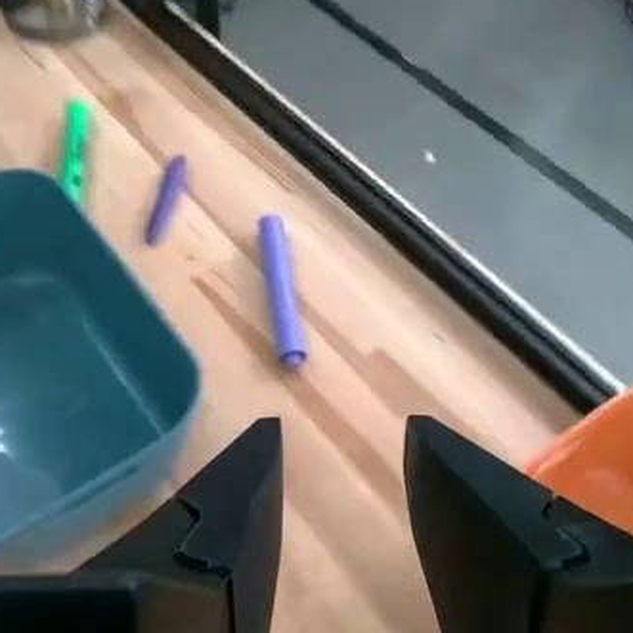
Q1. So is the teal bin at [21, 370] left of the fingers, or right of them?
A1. left

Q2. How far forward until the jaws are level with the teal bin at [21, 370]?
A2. 24.8 centimetres

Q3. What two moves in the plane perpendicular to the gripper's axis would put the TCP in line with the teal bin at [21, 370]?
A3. left: 17.6 centimetres and down: 9.6 centimetres

